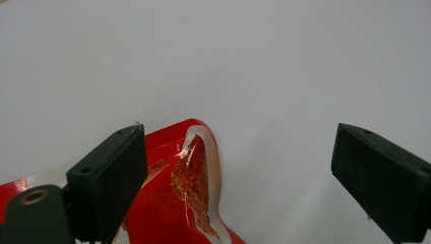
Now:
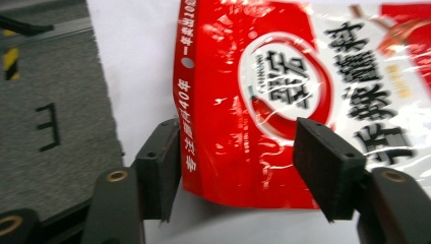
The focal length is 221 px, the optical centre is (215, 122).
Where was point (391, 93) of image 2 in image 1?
out of view
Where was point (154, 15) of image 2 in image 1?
out of view
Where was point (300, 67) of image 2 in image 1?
out of view
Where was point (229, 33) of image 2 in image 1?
out of view
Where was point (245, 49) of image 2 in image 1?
out of view
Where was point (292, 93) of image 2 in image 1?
out of view
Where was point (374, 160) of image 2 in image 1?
out of view
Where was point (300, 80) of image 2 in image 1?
out of view
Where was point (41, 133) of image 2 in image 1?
out of view
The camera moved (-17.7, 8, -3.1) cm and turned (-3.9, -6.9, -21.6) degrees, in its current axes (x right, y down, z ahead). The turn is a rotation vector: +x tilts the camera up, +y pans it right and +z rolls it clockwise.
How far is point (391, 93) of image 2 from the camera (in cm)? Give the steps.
Match in image 1: out of view, so can't triangulate
Depth by eye ≈ 14.0 cm
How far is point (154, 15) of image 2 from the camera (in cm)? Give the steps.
Match in image 1: out of view, so can't triangulate
Depth by eye ≈ 18.9 cm
